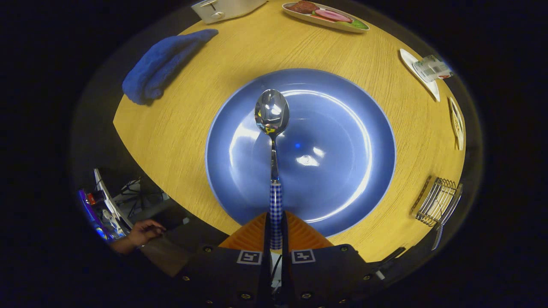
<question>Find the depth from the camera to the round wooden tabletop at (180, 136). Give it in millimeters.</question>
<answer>159 mm</answer>
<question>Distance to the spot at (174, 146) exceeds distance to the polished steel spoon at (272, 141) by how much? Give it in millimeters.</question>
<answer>25 mm</answer>
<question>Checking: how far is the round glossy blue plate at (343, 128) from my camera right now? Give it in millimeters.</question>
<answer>142 mm</answer>
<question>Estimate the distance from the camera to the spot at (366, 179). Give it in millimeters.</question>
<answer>143 mm</answer>
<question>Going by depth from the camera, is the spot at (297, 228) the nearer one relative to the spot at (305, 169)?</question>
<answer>yep</answer>
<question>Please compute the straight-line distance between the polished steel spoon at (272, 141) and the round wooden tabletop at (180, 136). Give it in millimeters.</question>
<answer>133 mm</answer>
